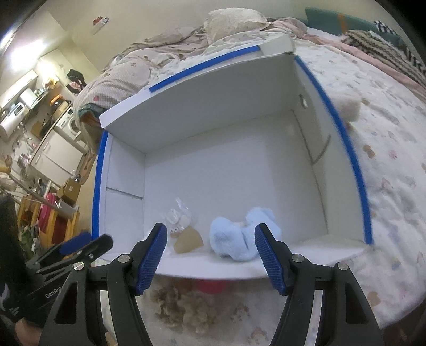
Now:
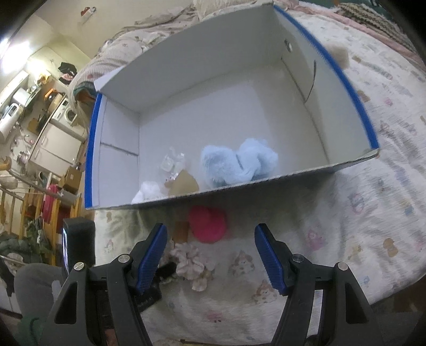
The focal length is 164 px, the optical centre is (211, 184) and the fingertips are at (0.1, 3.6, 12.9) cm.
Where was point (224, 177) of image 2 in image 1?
[230, 254]
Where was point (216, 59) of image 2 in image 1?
[228, 108]
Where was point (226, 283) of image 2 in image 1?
[225, 328]
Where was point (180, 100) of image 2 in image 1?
[188, 147]
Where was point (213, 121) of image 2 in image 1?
[220, 179]
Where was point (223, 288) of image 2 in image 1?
[222, 332]
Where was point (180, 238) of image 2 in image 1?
[184, 288]
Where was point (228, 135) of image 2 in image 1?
[235, 196]
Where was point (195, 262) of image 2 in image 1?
[199, 312]
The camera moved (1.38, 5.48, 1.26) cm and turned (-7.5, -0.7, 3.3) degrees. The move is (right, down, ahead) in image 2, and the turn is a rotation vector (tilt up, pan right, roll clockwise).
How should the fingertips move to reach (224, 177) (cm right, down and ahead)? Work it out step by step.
Match in image 1: (230, 254)
Lens distortion: too large to triangulate
Depth ≈ 14.9 cm
Right of the camera = (x − centre x) × depth / focal length = (224 − 211) × 14.9 / 164 = 1.2 cm
Down from the camera = (y − centre y) × depth / focal length = (177 − 184) × 14.9 / 164 = -0.6 cm
From the fingertips = (right, down, depth) − fingertips = (1.2, -0.6, 14.9) − (0.1, 3.6, 12.9) = (1.1, -4.2, 2.0) cm
Would closing now pinch that exact spot? no
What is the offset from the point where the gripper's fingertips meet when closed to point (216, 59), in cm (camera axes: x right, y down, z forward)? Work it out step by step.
Match in image 1: (228, 108)
Lens distortion: too large to triangulate
Depth ≈ 21.6 cm
Right of the camera ≈ 0.8 cm
Down from the camera ≈ -21.0 cm
From the fingertips = (right, down, depth) − fingertips = (0.8, -21.0, 21.6) − (0.1, 3.6, 12.9) = (0.7, -24.6, 8.7) cm
Would closing now pinch that exact spot? no
